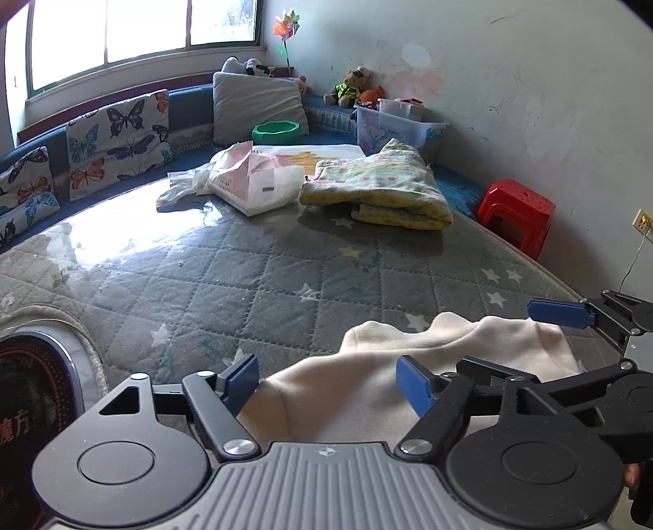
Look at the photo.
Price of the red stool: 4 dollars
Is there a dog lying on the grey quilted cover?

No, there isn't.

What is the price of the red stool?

The red stool's price is 4 dollars.

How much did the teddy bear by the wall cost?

The photo doesn't show what the teddy bear cost, so I can't tell.

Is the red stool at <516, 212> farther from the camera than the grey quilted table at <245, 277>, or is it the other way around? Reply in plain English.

The red stool is further.

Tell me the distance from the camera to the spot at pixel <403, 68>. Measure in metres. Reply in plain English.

Somewhere near 1.363 metres.

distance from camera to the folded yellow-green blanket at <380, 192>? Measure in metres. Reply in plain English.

Its depth is about 0.333 metres.

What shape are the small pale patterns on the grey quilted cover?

They are shaped like stars.

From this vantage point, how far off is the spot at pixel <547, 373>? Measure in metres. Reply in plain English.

It's about 0.178 metres away.

